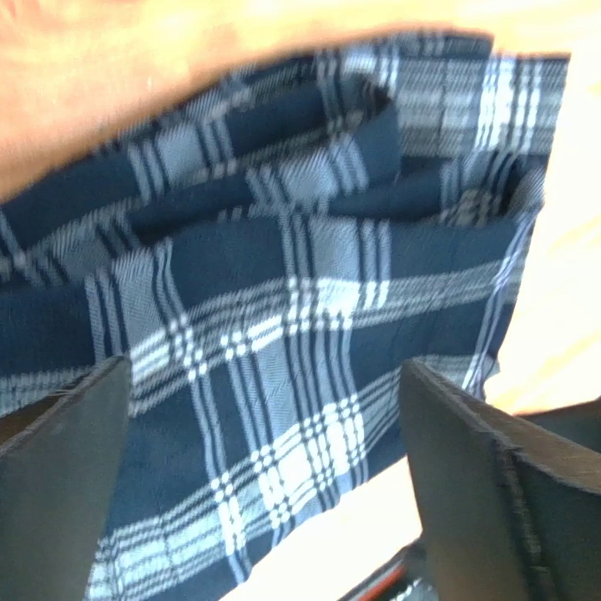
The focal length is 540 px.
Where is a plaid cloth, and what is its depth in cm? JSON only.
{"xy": [275, 247], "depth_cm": 19.4}
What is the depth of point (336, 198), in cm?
22.5
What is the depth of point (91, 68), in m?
0.195
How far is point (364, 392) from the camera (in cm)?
24.1
